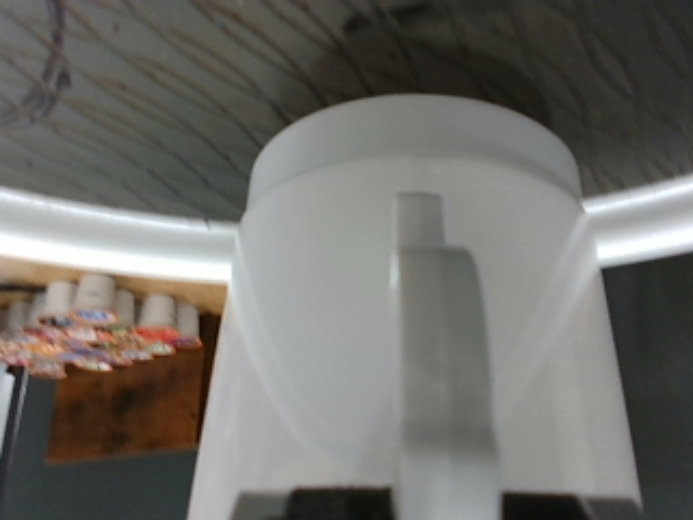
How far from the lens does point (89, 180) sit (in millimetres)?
156

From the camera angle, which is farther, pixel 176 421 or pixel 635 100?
pixel 176 421

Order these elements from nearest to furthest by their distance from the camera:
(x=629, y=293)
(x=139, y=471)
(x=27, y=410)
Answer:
(x=629, y=293) → (x=139, y=471) → (x=27, y=410)

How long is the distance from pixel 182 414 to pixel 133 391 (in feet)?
0.39

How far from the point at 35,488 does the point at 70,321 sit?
56.1 cm

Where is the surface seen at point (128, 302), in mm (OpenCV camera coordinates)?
(-263, 50, 764)

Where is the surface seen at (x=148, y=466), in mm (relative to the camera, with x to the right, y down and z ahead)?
(-323, 320, 1027)

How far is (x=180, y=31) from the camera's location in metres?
0.11

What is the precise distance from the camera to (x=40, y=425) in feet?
3.84

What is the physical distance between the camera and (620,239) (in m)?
0.16

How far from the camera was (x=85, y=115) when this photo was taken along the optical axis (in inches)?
5.22

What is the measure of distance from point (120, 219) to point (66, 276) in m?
0.61

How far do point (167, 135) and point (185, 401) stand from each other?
0.74m

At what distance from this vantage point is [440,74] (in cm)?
12.0

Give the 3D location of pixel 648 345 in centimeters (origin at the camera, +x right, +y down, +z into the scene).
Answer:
(28.6, 8.5, 65.5)

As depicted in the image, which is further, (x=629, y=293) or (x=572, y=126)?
(x=629, y=293)

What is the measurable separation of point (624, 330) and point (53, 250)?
2.023ft

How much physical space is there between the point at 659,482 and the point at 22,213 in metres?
0.62

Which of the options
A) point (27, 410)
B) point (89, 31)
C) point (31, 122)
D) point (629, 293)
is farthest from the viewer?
point (27, 410)

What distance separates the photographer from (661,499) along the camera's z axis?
2.006 feet

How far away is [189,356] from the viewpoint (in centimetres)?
85.2

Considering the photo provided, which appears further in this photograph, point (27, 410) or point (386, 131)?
point (27, 410)

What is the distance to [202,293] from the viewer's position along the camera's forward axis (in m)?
0.79
